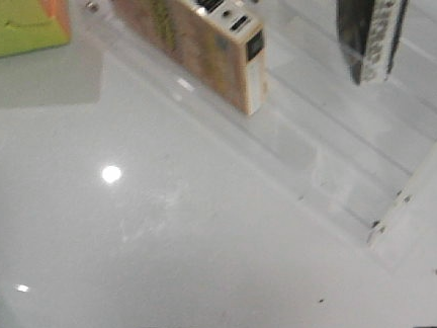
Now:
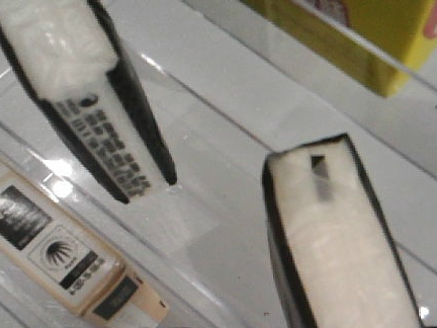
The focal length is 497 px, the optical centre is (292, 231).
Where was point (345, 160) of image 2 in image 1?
out of view
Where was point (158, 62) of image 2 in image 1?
out of view
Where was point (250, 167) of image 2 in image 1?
[312, 29]
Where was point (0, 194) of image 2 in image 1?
out of view
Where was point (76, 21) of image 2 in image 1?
out of view
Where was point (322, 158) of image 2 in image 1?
out of view
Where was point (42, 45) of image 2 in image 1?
out of view
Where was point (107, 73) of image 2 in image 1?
out of view
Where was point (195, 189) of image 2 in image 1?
[277, 41]
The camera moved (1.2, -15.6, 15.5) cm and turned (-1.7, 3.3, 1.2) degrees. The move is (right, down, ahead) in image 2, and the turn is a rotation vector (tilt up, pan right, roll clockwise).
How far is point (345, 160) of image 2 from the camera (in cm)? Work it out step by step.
In image 1: out of view, so can't triangulate
Estimated depth: about 12.0 cm
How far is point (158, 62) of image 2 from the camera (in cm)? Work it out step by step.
In image 1: out of view, so can't triangulate
Estimated depth: about 30.4 cm
